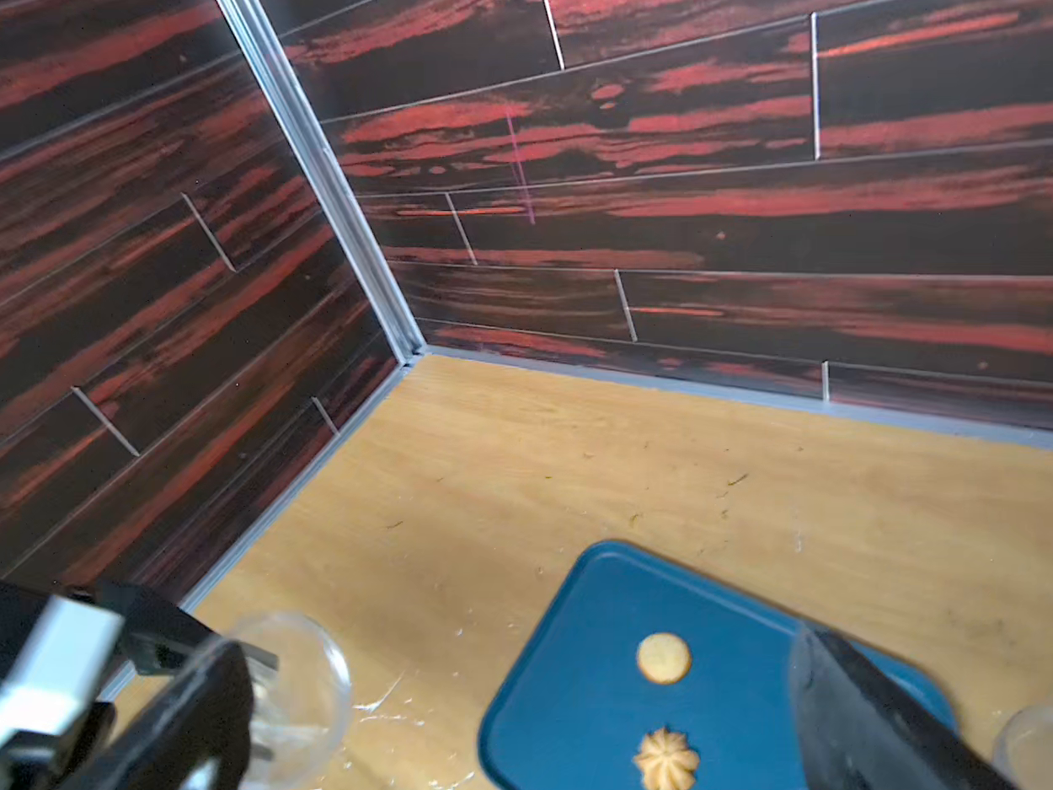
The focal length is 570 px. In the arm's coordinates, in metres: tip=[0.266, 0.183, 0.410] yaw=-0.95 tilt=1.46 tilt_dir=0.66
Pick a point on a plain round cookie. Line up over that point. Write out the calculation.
Plain round cookie: at (665, 654)
Where the gripper would land: below the picture
Error right in the picture ≈ 0.004 m
Error up in the picture ≈ 0.216 m
Picture right, in the arm's axes = (cos(yaw), sin(yaw)) = (cos(-0.95), sin(-0.95)) = (0.582, -0.813)
Picture up, in the arm's axes = (-sin(yaw), cos(yaw)) = (0.813, 0.582)
Move = error right × picture right + error up × picture up = 0.004 × (0.582, -0.813) + 0.216 × (0.813, 0.582) = (0.178, 0.122) m
Target = tip + move = (0.266, 0.183) + (0.178, 0.122) = (0.444, 0.305) m
Length of the move = √(0.178² + 0.122²) = 0.216 m
Lined up before the move (within 0.02 m)? 0.216 ≥ 0.02, so no
